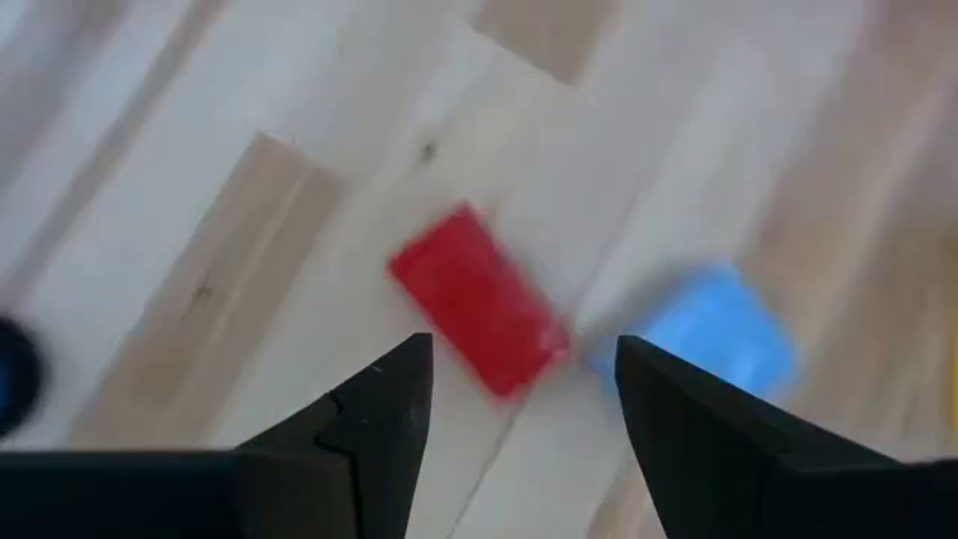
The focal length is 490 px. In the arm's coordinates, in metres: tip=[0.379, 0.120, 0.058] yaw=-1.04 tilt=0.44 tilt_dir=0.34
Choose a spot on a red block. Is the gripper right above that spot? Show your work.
Red block: pixel (479, 301)
Going straight down, the gripper lands at: (496, 339)
Gap right in the picture: about -0.005 m
Gap up in the picture: about 0.012 m
Picture right, in the arm's axes = (cos(yaw), sin(yaw)) = (cos(-1.04), sin(-1.04)) = (0.506, -0.862)
Picture up, in the arm's axes = (-sin(yaw), cos(yaw)) = (0.862, 0.506)
Move = gap right * picture right + gap up * picture up = -0.005 * (0.506, -0.862) + 0.012 * (0.862, 0.506) = (0.008, 0.010) m
Goal = tip + move = (0.379, 0.120) + (0.008, 0.010) = (0.387, 0.130) m
Distance to move = sqrt(0.008^2 + 0.010^2) = 0.013 m
Lined up (within 0.02 m)? 0.013 < 0.02, so yes
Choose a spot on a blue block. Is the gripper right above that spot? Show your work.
Blue block: pixel (717, 337)
Going straight down, the gripper lands at: (496, 339)
Gap right in the picture: about 0.071 m
Gap up in the picture: about 0.001 m
Picture right, in the arm's axes = (cos(yaw), sin(yaw)) = (cos(-1.04), sin(-1.04)) = (0.506, -0.862)
Picture up, in the arm's axes = (-sin(yaw), cos(yaw)) = (0.862, 0.506)
Move = gap right * picture right + gap up * picture up = 0.071 * (0.506, -0.862) + 0.001 * (0.862, 0.506) = (0.037, -0.061) m
Goal = tip + move = (0.379, 0.120) + (0.037, -0.061) = (0.416, 0.059) m
Distance to move = sqrt(0.037^2 + (-0.061)^2) = 0.071 m
Lined up (within 0.02 m)? 0.071 >= 0.02, so no
